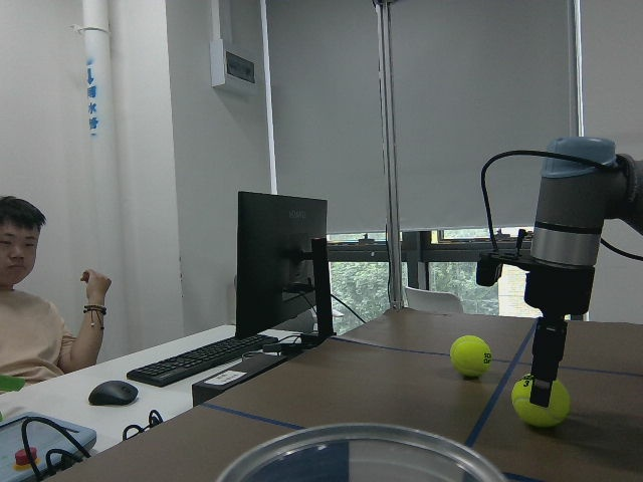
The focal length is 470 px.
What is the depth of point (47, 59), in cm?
228.2
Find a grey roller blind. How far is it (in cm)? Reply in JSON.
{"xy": [485, 87], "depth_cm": 238.2}
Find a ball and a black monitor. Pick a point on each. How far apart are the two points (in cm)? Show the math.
Ball: pixel (469, 351), depth: about 78.0 cm
Black monitor: pixel (282, 255), depth: about 115.2 cm
Gap across the image: about 37.5 cm
Depth gap = 115.2 - 78.0 = 37.2 cm
Total distance = sqrt(gap across the image^2 + depth gap^2) = sqrt(37.5^2 + 37.2^2) = 52.8 cm
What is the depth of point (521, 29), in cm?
228.6
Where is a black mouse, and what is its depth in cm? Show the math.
Position in the image: (115, 392)
Edge pixels: (90, 393), (137, 393)
Size in pixels = 137 - 90 = 47 px
True size: about 9.9 cm
Distance from the camera = focal length * true size / size in pixels = 470 * 9.9 / 47 = 99.0 cm
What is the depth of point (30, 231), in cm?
132.3
